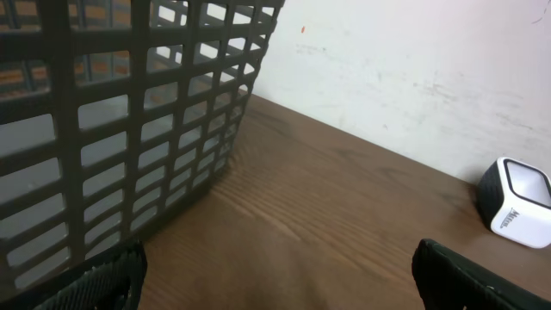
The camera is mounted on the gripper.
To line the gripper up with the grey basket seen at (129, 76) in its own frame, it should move 7.3 centimeters to the left and 4.7 centimeters up.
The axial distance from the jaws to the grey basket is 7.1 centimeters.
